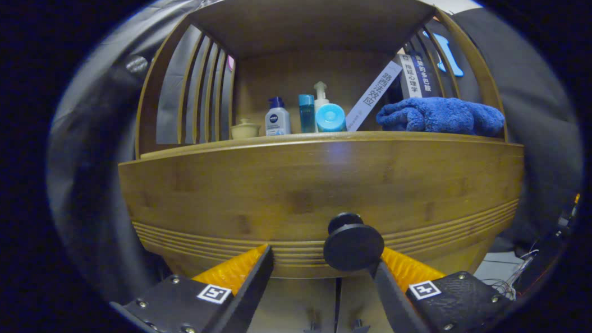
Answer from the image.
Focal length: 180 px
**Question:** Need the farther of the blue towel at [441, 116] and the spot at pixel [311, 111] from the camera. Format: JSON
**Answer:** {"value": "spot at pixel [311, 111]"}

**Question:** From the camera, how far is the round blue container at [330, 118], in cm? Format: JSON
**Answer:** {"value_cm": 19}

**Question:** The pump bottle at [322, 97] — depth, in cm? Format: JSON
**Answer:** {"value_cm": 45}

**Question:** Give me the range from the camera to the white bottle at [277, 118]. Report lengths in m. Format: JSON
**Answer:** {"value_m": 0.43}

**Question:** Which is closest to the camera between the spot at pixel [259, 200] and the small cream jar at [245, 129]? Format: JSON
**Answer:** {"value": "spot at pixel [259, 200]"}

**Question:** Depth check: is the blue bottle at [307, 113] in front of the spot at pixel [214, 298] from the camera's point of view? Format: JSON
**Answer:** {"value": false}

